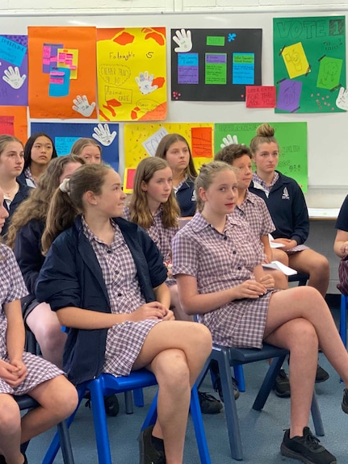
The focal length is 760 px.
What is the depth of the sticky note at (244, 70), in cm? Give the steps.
Opposite edges: (243, 53), (243, 84)
Real size: about 20.9 cm
Size in the image = 84 - 53 = 31 px
Distance from the camera = focal length * real size / size in the image = 760 * 20.9 / 31 = 512.4 cm
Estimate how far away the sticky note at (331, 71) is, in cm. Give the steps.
Opposite edges: (332, 57), (326, 89)
Real size: about 21.2 cm
Size in the image = sqrt((332 - 326)^2 + (89 - 57)^2) = 33 px
Distance from the camera = focal length * real size / size in the image = 760 * 21.2 / 33 = 488.2 cm
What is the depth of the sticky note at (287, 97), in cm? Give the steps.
Opposite edges: (290, 79), (286, 112)
Real size: about 21.6 cm
Size in the image = sqrt((290 - 286)^2 + (112 - 79)^2) = 33 px
Distance from the camera = focal length * real size / size in the image = 760 * 21.6 / 33 = 497.5 cm
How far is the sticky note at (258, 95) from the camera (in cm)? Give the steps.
Opposite edges: (245, 97), (275, 97)
Real size: about 20.0 cm
Size in the image = 275 - 245 = 30 px
Distance from the camera = focal length * real size / size in the image = 760 * 20.0 / 30 = 506.7 cm
